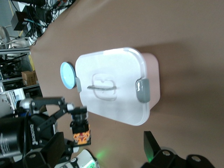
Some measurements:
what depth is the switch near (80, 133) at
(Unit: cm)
28.4 cm
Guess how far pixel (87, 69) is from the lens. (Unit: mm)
510 mm
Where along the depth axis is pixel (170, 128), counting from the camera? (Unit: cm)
50.3 cm
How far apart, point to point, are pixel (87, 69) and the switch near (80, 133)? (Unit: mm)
277 mm
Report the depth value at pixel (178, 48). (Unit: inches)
16.5 in
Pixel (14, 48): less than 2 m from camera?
yes
